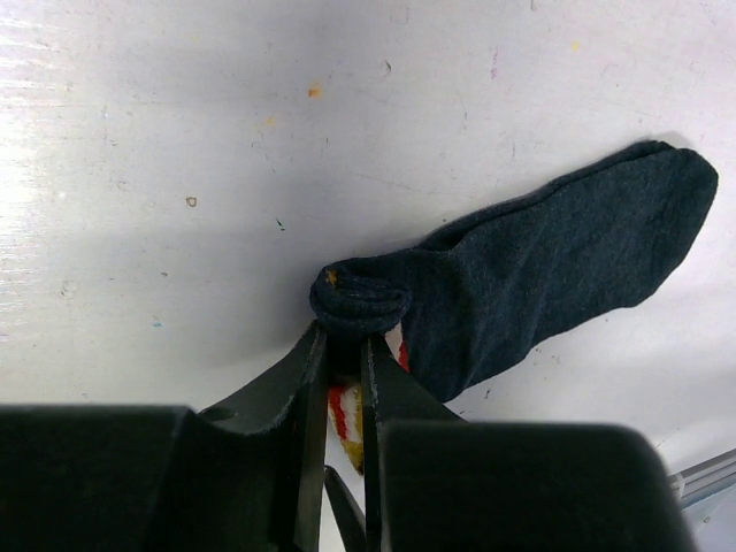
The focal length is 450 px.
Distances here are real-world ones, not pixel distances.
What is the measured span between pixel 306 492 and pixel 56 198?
8.9cm

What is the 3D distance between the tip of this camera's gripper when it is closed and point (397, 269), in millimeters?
27

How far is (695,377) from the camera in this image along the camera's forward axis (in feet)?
1.10

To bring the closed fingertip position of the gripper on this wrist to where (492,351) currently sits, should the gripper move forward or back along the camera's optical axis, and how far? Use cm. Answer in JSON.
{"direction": "forward", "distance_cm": 4.6}

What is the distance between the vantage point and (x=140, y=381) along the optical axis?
141 mm

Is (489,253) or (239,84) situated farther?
(489,253)

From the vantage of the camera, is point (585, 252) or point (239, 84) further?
point (585, 252)

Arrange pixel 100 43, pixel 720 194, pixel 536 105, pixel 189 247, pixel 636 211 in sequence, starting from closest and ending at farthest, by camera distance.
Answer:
pixel 100 43
pixel 189 247
pixel 536 105
pixel 636 211
pixel 720 194

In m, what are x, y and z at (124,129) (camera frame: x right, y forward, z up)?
(-0.057, 0.105, 0.035)

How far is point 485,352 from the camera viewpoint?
0.629ft

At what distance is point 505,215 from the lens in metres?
0.16

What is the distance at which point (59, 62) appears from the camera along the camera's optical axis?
0.308 ft

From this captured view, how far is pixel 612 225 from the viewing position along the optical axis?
0.19 m

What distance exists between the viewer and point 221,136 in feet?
0.38

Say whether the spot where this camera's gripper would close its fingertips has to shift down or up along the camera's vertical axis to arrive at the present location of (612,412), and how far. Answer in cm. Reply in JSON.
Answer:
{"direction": "down", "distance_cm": 7.3}

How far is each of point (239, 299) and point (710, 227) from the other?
243 mm

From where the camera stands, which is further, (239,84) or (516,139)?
(516,139)

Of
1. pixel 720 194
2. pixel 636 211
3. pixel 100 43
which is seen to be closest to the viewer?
pixel 100 43

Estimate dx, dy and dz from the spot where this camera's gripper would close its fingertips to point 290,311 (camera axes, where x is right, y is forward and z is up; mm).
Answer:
(-20, 2, 7)

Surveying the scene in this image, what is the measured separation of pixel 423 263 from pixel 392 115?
51mm

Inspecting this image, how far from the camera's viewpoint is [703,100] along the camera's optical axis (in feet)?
0.60

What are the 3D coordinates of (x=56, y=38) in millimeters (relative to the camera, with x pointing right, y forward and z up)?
(-64, 92, 50)

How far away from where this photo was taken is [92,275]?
0.390 ft

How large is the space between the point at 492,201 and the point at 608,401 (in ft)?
0.67

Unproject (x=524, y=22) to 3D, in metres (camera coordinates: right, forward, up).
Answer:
(0.047, 0.133, 0.077)

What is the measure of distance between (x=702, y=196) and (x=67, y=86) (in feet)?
0.78

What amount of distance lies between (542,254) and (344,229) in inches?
3.36
